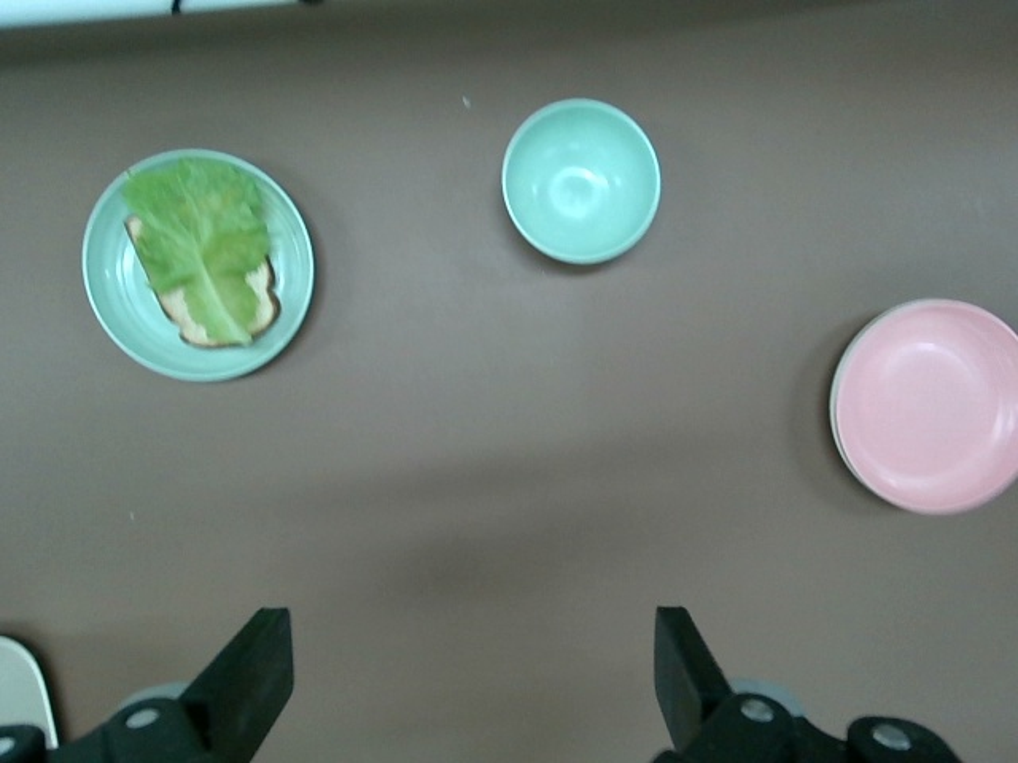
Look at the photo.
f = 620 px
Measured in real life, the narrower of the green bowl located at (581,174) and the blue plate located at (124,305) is the green bowl.
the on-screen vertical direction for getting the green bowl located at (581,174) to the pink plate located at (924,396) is down
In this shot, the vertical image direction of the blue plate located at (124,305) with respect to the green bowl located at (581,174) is down.
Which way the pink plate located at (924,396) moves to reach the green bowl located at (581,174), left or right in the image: left.
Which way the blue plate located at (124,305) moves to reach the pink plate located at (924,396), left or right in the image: right.
